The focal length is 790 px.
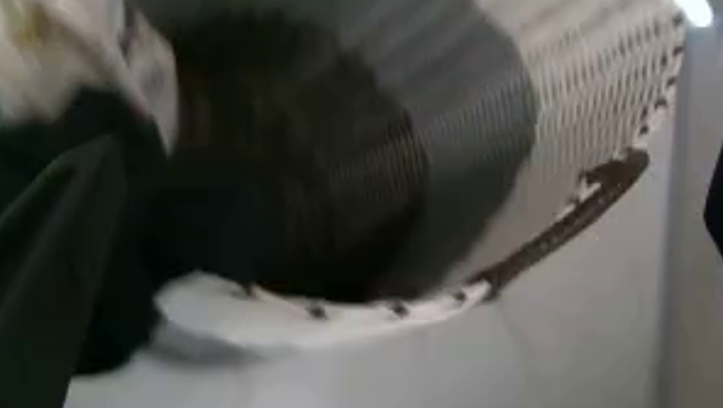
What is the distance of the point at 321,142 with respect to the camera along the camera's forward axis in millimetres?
864

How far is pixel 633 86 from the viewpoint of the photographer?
630 millimetres

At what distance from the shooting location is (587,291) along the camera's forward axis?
1146mm

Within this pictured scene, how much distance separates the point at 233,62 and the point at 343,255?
23.1cm

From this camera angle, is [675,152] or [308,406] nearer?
[308,406]

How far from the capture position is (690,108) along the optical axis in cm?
133.8

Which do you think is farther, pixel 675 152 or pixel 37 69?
pixel 675 152

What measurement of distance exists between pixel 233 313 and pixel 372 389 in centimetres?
57.1

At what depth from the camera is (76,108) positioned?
14.09 inches

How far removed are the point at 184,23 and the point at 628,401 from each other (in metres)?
0.834

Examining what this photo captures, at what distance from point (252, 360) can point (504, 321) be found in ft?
1.207

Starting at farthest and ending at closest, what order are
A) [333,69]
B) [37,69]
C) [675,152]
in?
[675,152] > [333,69] > [37,69]

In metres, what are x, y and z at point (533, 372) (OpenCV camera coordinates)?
(0.232, 0.226, 1.064)

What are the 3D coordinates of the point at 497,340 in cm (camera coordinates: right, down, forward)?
(18.0, 18.0, 104.5)

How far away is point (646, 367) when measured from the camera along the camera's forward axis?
1.175 meters

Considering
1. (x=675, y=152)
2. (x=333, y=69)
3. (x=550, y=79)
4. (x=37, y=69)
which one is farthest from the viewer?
(x=675, y=152)

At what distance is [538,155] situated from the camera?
2.274 ft

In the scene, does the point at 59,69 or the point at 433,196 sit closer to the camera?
the point at 59,69

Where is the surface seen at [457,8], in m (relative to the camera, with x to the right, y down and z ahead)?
(0.090, -0.180, 0.720)

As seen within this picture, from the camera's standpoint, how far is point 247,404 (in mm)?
845

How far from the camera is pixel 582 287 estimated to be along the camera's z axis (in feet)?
3.750

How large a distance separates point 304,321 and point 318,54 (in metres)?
0.472

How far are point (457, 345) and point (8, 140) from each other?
76.1 centimetres
